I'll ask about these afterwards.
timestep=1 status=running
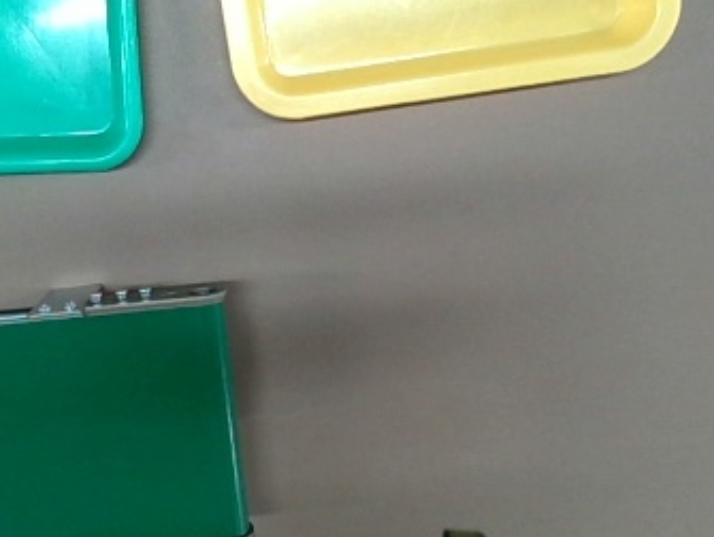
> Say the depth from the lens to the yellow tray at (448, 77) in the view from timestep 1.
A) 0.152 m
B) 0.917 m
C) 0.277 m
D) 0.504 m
D)
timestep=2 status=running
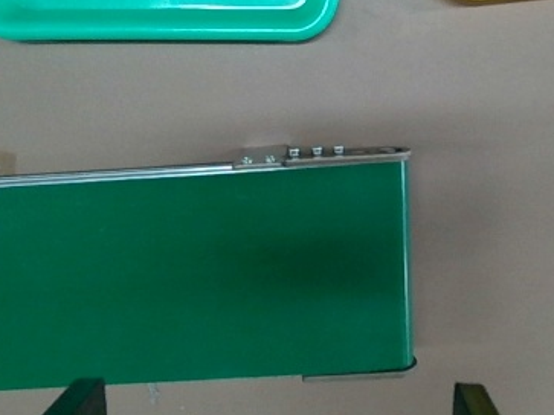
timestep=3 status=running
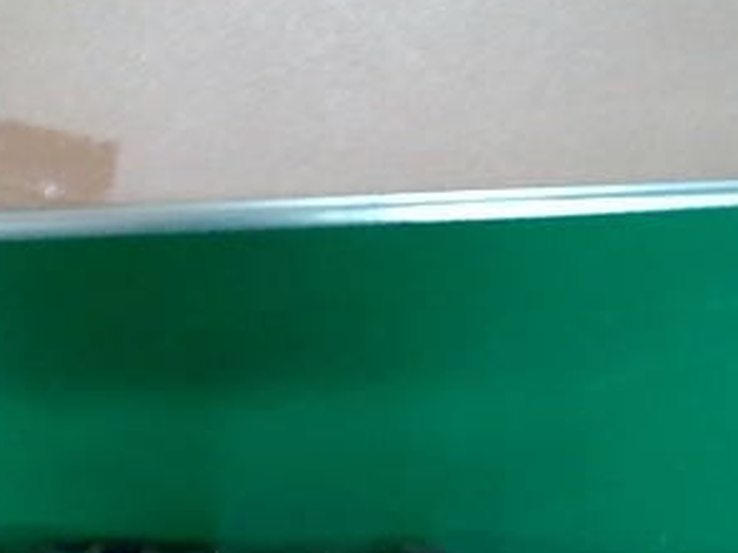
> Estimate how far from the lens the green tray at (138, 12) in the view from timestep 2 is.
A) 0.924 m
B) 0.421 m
B)
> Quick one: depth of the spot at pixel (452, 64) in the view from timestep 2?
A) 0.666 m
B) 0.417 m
B)
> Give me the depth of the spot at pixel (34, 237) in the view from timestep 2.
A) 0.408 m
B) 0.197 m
A)
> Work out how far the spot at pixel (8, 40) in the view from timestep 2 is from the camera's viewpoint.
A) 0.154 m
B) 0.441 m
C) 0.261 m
B)
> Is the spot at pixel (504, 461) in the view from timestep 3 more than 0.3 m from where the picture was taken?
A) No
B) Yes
A)
